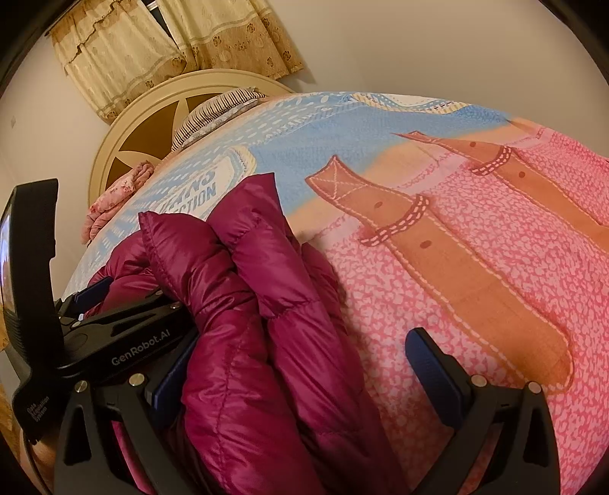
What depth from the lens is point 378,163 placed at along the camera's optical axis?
0.207 meters

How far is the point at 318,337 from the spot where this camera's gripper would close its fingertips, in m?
0.041

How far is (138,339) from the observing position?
86mm

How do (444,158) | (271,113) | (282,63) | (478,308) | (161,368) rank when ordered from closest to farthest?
(161,368) < (478,308) < (444,158) < (271,113) < (282,63)

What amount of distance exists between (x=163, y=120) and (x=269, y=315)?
165.8cm

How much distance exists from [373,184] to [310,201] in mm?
57

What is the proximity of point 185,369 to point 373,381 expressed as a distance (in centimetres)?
8.0

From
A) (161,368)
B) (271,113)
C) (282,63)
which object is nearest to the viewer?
(161,368)

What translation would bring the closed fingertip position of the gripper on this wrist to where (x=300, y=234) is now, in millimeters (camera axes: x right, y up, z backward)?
(-6, 57, -49)

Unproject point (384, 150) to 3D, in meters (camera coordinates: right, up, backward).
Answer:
(0.083, 0.119, -0.221)

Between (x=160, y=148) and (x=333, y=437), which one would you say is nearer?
(x=333, y=437)

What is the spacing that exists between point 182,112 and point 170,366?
1642 mm

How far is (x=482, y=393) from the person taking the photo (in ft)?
0.169

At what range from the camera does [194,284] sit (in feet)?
0.335

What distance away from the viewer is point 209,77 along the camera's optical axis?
104.9 centimetres

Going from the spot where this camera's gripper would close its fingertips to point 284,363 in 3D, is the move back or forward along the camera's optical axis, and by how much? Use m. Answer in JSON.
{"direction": "back", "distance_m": 0.043}

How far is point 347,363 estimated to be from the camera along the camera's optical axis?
0.279 feet

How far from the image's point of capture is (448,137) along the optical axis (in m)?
0.200

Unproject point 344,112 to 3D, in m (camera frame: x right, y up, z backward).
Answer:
(0.072, 0.286, -0.379)

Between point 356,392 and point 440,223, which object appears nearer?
point 356,392

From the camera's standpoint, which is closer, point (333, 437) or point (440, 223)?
point (333, 437)

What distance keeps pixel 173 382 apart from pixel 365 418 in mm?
74

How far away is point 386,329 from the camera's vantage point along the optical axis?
0.346 ft

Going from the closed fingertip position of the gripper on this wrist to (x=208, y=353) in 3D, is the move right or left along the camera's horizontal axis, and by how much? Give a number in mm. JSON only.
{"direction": "left", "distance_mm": 39}

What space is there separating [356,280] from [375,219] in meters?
0.052

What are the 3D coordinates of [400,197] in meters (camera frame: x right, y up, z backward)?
(0.071, 0.049, -0.164)

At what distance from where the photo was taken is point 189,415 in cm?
6.3
